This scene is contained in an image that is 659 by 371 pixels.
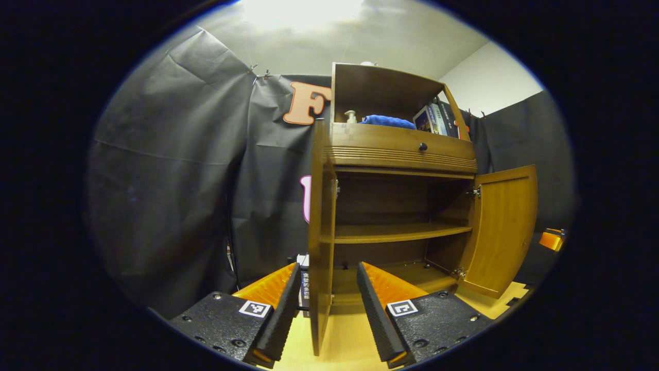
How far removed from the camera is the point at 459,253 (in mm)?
459

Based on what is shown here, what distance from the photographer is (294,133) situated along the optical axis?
767mm

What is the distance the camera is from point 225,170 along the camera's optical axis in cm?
52.4

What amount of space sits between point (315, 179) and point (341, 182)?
0.606 meters

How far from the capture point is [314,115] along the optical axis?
801mm

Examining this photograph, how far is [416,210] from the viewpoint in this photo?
0.765 meters

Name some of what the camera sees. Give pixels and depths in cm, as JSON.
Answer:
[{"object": "shoe cabinet", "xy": [396, 206], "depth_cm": 76.6}, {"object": "drawer knob", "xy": [422, 147], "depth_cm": 40.9}, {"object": "shelf", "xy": [396, 233], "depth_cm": 48.8}, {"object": "blue cloth", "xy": [386, 121], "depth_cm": 46.3}]

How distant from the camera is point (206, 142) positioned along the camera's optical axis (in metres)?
0.444

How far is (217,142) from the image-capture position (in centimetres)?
48.8

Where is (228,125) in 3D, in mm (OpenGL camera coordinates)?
(-405, 292, -539)

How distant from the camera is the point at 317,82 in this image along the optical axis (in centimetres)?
79.6

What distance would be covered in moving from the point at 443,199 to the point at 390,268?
0.476m

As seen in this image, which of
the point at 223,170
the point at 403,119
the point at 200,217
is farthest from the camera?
the point at 403,119

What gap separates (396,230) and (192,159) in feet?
2.498

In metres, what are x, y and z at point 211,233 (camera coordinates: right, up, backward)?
(-0.418, -0.182, -0.461)

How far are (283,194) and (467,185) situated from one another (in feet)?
2.594

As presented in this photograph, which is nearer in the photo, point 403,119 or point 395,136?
point 395,136

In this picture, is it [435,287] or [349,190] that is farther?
[349,190]
